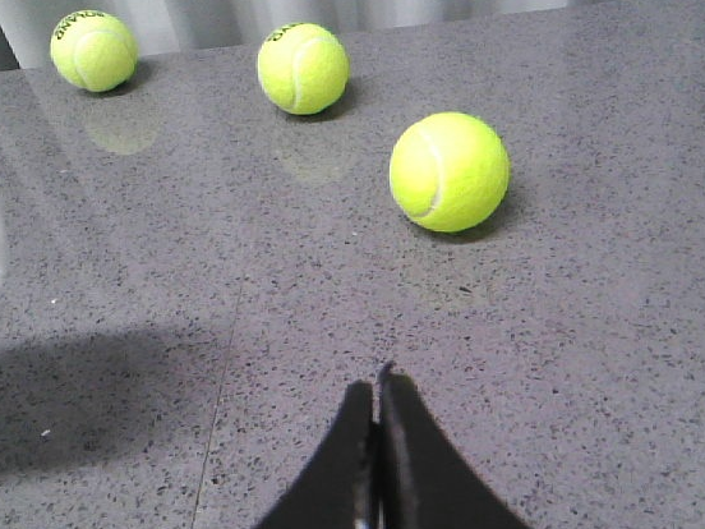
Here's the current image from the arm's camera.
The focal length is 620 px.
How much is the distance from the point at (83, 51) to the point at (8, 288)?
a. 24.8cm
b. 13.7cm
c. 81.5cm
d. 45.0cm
a. 24.8cm
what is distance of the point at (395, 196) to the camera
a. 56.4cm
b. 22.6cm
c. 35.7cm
c. 35.7cm
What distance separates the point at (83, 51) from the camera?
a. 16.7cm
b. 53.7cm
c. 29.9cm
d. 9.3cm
b. 53.7cm
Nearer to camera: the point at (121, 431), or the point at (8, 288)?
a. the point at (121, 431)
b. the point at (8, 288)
a. the point at (121, 431)
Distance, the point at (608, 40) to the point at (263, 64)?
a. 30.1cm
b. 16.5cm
a. 30.1cm
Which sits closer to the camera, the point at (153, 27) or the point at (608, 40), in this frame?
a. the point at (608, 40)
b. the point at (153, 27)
a. the point at (608, 40)
